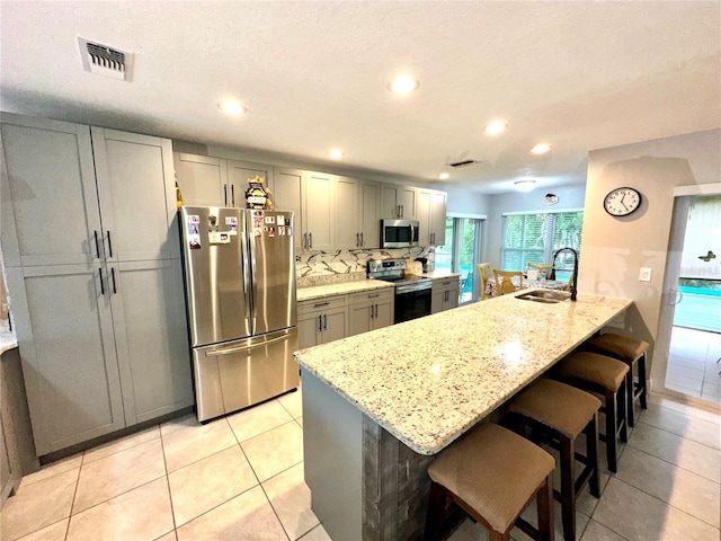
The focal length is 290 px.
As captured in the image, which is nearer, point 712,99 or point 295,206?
point 712,99

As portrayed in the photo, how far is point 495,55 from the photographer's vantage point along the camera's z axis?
52.9 inches

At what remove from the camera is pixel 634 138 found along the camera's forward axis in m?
2.47

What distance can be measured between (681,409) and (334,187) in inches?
152

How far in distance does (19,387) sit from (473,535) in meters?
2.83

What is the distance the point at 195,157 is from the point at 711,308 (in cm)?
551

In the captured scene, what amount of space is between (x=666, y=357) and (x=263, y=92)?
12.9 feet

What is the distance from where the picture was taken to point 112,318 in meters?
2.06

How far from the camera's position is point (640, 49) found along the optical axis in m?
1.29

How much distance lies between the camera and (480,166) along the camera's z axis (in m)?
3.55

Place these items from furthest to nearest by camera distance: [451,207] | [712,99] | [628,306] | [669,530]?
1. [451,207]
2. [628,306]
3. [712,99]
4. [669,530]

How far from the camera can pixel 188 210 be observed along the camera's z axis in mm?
2135

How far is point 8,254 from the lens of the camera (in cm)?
173

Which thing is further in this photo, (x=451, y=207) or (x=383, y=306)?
(x=451, y=207)

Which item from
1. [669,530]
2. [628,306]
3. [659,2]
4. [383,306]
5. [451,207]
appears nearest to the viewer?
[659,2]

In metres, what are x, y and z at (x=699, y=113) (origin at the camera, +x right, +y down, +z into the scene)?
(2.29, -1.06, 1.97)

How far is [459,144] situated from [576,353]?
199 cm

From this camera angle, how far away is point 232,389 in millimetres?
2480

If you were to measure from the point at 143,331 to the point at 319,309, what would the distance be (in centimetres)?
153

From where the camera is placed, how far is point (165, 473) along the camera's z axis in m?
1.89

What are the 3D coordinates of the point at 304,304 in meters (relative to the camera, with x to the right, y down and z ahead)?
(-0.58, 0.36, 3.02)

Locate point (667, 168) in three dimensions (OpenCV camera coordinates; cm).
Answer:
(260, -86, 247)

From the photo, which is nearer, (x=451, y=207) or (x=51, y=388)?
(x=51, y=388)
